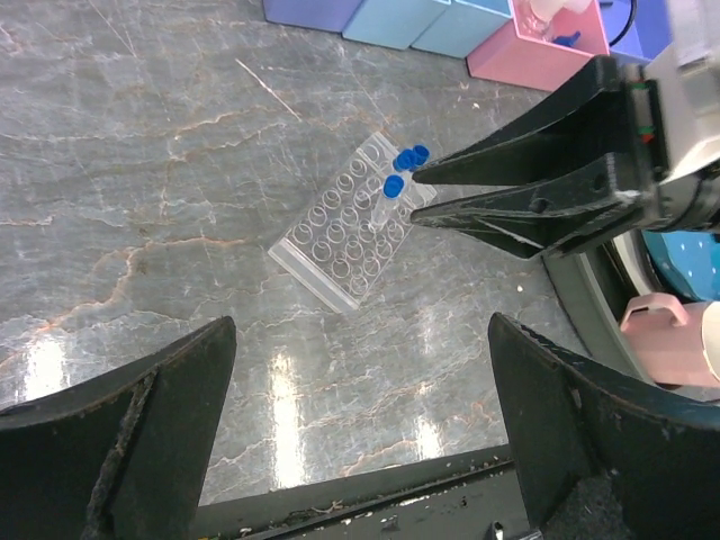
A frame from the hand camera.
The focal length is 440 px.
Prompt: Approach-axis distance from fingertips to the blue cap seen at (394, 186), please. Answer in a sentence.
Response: Depth-wise, along the approach, the blue cap seen at (394, 186) lies in front of the fingers by 15.4cm.

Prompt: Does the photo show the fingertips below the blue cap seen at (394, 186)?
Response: Yes.

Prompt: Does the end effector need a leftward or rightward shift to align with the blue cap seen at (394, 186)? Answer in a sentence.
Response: From the hand's current position, the blue cap seen at (394, 186) is to the right.

